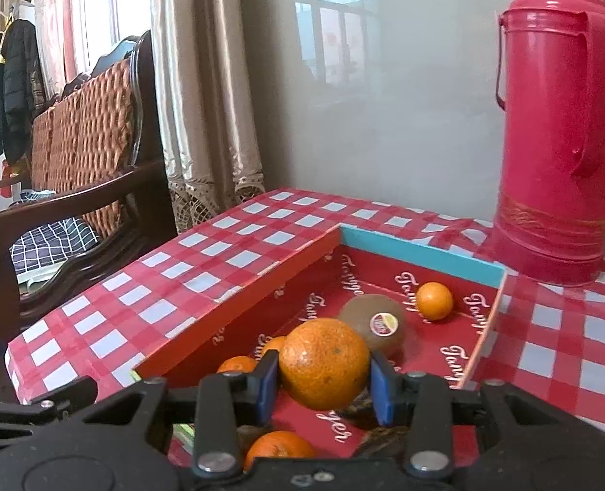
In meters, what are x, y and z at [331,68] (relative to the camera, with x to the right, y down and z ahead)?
(0.045, -0.304, 0.564)

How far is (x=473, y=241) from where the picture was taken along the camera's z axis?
1.337ft

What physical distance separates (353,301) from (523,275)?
0.211 metres

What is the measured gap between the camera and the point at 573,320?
0.869 ft

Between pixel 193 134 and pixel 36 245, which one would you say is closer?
pixel 193 134

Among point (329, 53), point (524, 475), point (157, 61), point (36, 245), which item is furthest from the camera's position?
point (36, 245)

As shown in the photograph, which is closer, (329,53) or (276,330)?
(276,330)

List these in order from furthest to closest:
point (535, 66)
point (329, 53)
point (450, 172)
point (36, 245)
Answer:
point (36, 245), point (329, 53), point (450, 172), point (535, 66)

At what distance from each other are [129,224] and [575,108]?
2.825 feet

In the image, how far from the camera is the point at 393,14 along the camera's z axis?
0.457m

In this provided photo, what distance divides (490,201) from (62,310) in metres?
0.598

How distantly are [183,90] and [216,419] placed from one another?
64.6 centimetres

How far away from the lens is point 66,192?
0.619 meters

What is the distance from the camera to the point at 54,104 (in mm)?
1375

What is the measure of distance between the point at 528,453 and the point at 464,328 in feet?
0.833

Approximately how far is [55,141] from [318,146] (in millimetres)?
1275

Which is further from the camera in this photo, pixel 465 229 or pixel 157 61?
pixel 157 61

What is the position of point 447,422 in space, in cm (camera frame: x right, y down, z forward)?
(3.0, 3.7, 6.4)

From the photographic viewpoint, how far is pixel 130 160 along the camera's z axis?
0.771 m

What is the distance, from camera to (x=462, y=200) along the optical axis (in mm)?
506

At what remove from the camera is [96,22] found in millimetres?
1192

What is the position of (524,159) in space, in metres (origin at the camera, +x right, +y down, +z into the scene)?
(0.222, -0.092, 0.309)

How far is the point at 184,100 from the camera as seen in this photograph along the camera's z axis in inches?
23.61
